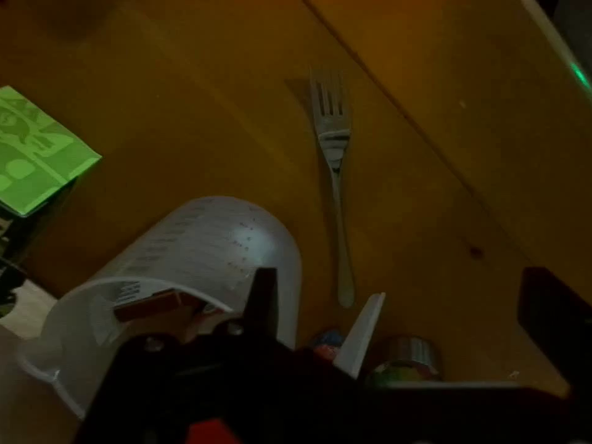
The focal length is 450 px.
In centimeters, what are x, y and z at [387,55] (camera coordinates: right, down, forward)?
(5.2, -9.4, 25.4)

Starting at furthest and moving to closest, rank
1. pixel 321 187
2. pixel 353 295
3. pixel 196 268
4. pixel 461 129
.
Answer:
pixel 353 295 > pixel 321 187 > pixel 461 129 > pixel 196 268

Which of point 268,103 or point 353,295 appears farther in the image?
point 353,295

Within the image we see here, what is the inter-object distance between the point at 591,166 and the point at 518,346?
14.4cm

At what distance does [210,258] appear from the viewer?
24.1cm

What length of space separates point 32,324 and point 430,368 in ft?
0.997

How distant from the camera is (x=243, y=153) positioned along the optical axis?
0.962 feet

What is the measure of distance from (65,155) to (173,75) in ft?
0.283

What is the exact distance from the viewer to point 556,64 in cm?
24.2

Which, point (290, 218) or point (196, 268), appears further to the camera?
point (290, 218)

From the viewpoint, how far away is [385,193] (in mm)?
292

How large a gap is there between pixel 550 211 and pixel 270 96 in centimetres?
19.0

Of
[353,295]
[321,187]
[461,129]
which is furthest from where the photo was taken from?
[353,295]

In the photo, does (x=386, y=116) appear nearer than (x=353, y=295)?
Yes

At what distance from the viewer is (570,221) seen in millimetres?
280

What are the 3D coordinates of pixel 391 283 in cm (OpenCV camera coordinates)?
(6.9, 4.4, 32.2)

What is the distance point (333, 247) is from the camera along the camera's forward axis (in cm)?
31.5

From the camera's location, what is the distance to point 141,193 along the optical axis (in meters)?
0.318

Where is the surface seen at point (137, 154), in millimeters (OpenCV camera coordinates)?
(-104, -45, 304)

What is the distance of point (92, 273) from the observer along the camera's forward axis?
35.7cm

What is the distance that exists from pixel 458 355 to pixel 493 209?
0.412 feet

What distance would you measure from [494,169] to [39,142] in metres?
0.280

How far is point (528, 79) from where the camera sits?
0.248 meters
